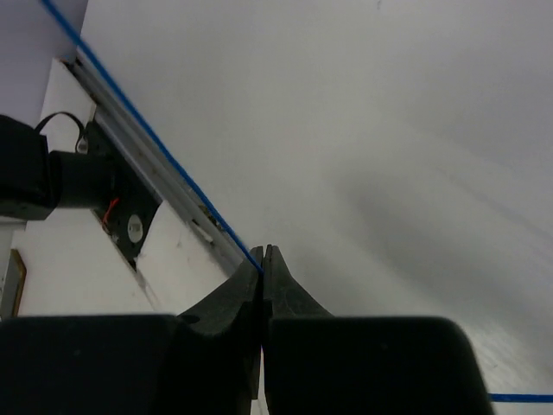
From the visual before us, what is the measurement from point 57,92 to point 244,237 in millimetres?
457

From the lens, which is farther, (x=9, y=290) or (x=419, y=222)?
(x=9, y=290)

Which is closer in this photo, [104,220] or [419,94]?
[419,94]

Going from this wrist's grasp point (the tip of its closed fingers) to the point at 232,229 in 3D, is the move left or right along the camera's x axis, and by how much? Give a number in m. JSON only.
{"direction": "left", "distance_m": 0.031}

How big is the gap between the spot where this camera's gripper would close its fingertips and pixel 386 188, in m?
0.083

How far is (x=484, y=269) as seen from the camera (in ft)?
0.522

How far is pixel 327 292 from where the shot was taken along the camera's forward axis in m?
0.216

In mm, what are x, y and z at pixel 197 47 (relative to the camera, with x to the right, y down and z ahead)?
(-72, -145, 302)

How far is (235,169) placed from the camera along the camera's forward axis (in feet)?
0.890

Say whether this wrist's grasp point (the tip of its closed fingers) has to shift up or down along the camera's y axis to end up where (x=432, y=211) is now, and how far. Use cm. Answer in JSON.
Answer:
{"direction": "up", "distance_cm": 1.8}

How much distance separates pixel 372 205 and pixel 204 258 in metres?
0.161

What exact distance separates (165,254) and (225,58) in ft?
0.622

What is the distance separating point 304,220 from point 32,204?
0.261m

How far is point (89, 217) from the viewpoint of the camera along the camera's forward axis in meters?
0.471

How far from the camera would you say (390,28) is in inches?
7.38

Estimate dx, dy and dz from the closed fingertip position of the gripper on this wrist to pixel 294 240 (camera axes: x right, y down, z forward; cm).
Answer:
(1.6, 0.2, 8.4)

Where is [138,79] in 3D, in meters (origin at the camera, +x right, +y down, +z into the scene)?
(-0.153, -0.142, 0.371)

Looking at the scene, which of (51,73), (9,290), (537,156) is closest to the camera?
(537,156)

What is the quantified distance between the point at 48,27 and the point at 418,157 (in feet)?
1.929

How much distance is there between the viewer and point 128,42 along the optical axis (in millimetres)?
386

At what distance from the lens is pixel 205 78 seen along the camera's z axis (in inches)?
11.61

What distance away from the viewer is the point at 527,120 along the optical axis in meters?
0.148

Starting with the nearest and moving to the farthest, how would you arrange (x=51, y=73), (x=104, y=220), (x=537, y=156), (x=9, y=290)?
1. (x=537, y=156)
2. (x=104, y=220)
3. (x=51, y=73)
4. (x=9, y=290)

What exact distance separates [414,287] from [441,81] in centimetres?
10.7

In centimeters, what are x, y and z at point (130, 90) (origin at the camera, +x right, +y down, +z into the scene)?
(-16.6, -13.5, 38.3)

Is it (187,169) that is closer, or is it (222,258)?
(222,258)

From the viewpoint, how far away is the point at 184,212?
318 mm
